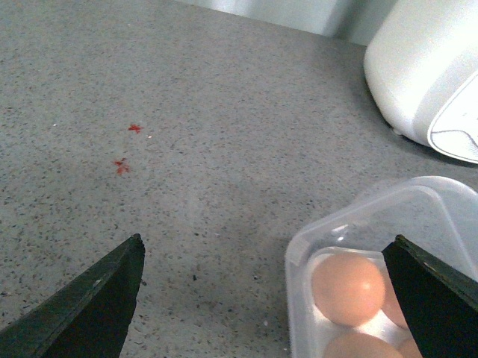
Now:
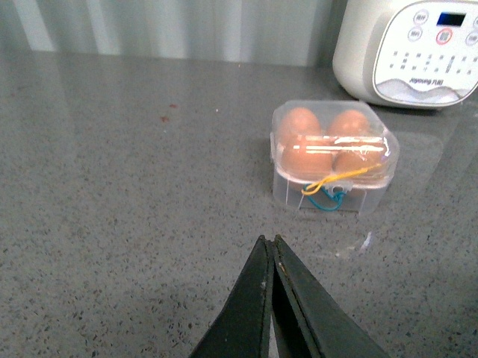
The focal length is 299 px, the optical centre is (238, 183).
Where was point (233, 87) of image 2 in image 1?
[226, 81]
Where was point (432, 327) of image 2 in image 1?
out of view
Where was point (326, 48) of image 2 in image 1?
[353, 15]
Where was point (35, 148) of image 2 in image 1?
out of view
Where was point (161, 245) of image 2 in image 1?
out of view
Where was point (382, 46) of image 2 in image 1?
[467, 88]
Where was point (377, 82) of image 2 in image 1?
[434, 130]
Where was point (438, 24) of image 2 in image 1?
out of view
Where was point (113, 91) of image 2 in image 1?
[32, 77]
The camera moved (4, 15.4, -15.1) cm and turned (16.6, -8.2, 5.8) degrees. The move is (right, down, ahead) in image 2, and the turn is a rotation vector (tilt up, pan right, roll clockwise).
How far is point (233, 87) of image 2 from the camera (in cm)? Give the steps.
Match in image 1: (226, 81)
Lens distortion: small
With the camera's turn undone = (226, 81) rotated by (-16.6, 8.2, -5.8) degrees = (263, 171)
Parallax in y = 171 − 87 = 84 px
Pixels from centre = 171 − 183 = -12 px
Depth = (focal length × move down − pixels from centre × move ahead) ÷ parallax = (299 × 15.4 − (-12) × (-15.1)) ÷ 84 = (4604.6 − 181.2) ÷ 84 = 4423.4 ÷ 84 = 52.7 cm
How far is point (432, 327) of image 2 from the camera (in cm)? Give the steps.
Match in image 1: out of view, so can't triangulate
Depth by eye ≈ 17.8 cm
